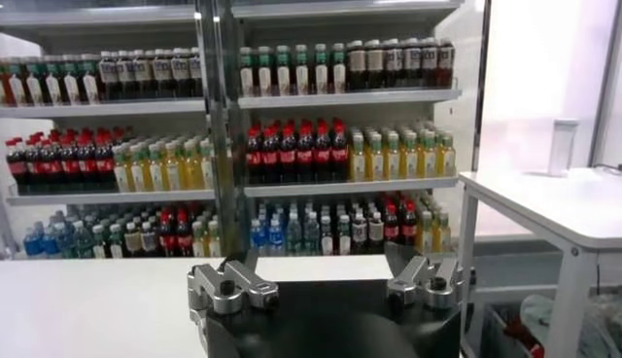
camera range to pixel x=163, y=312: 463 millimeters
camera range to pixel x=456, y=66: 1326 millimeters
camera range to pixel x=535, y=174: 1106 millimeters
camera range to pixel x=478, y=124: 1175 millimeters
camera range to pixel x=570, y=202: 830 millimeters
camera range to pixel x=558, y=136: 1055 millimeters
